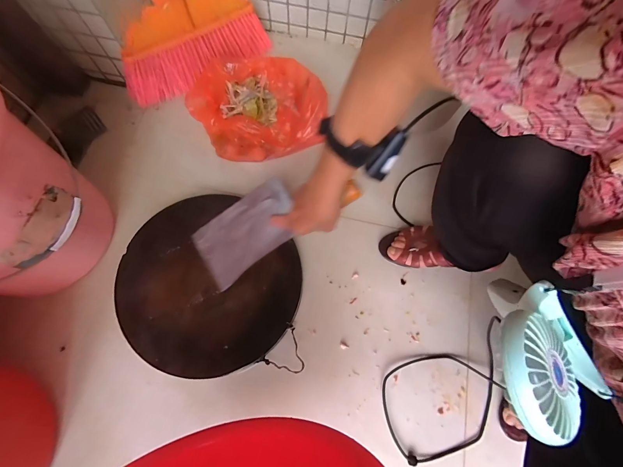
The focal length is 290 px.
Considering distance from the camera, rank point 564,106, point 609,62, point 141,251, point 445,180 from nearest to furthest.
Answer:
point 609,62
point 564,106
point 445,180
point 141,251

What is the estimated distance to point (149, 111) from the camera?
69.4 centimetres

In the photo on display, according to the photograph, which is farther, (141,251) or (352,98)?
(141,251)

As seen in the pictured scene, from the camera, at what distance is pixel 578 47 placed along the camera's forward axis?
0.12 m

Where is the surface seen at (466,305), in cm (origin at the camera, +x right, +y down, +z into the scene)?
(30.8, 14.3, 58.3)

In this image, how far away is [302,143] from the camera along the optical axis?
2.101ft

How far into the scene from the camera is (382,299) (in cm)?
58.4

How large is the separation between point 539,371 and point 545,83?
0.19 metres

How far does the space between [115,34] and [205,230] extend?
44.4cm

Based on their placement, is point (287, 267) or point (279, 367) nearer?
point (279, 367)

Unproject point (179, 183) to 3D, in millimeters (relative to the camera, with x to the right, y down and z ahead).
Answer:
(-306, -115, 677)

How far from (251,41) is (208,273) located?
0.58m

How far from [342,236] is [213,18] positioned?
55.9 cm

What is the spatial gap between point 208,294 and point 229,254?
8.0 cm

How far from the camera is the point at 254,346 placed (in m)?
0.52

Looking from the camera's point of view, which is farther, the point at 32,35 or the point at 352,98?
the point at 32,35

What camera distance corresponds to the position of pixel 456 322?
1.882 ft

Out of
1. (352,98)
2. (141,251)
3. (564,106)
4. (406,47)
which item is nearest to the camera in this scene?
(564,106)

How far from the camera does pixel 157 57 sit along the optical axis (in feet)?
2.09

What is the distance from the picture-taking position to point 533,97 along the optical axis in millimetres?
159

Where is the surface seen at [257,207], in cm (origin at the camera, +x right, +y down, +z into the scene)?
(-9.6, -4.5, 52.4)

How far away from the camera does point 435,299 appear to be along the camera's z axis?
0.59m

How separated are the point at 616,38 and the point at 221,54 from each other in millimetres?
765
